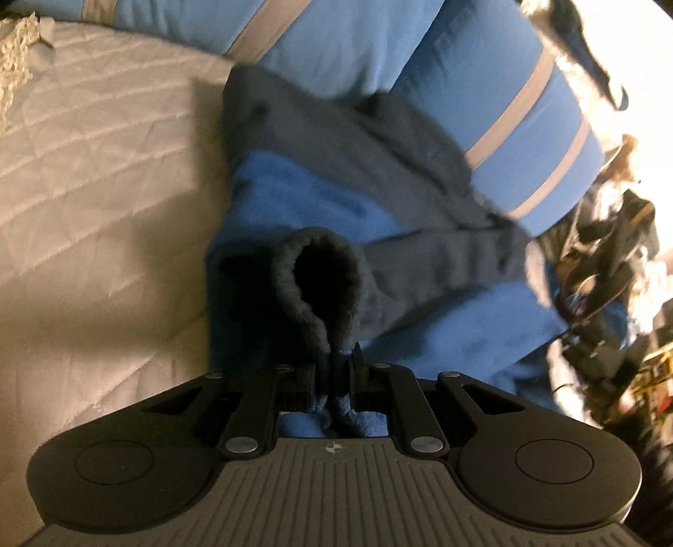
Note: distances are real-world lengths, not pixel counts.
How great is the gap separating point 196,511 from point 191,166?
25.6 centimetres

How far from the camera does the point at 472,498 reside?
4.4 centimetres

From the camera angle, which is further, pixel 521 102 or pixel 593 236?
pixel 593 236

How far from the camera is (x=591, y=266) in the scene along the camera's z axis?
2.068 ft

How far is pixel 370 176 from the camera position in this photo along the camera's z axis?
26.5 cm

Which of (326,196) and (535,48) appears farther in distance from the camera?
(535,48)

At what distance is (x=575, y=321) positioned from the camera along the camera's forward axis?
0.58 metres

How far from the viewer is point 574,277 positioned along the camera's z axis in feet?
2.07

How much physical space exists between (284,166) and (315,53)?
200 mm

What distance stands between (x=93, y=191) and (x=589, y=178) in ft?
2.98

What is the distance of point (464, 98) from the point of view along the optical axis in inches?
15.04

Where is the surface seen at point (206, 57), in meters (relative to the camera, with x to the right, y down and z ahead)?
(-0.152, -0.261, 0.270)

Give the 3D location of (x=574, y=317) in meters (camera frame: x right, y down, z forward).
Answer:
(0.560, 0.083, 0.578)

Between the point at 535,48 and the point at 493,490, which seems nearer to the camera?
the point at 493,490

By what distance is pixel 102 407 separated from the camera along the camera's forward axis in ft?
0.44

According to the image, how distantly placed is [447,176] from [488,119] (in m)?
0.14

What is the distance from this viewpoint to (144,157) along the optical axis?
0.21 meters

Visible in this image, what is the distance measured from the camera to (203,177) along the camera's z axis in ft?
0.77

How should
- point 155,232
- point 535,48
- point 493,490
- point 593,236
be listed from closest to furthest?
point 493,490
point 155,232
point 535,48
point 593,236

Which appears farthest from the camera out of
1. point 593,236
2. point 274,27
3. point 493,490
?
point 593,236

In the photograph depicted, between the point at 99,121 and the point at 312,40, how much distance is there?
0.787ft

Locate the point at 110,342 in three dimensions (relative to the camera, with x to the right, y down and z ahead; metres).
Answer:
(-0.138, 0.037, 0.151)

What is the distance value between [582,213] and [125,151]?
944mm
